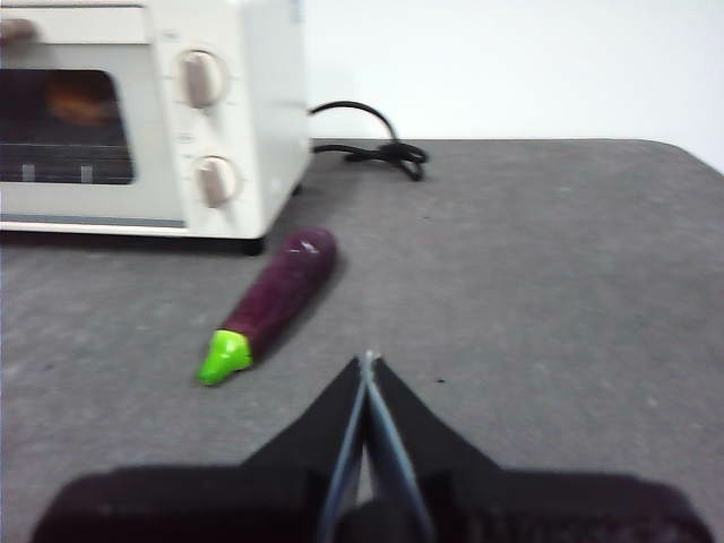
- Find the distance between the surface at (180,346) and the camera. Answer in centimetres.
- 34.4 cm
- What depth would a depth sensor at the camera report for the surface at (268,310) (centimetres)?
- 33.4 cm
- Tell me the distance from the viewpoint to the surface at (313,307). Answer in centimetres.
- 38.5 cm
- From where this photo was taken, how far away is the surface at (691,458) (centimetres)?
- 26.7 cm
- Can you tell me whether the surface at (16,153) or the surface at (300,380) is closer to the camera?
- the surface at (300,380)
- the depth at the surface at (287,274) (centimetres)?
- 35.8 cm
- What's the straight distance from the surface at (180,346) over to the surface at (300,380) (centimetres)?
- 9.0 cm
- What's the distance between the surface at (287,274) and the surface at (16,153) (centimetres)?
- 24.8 cm
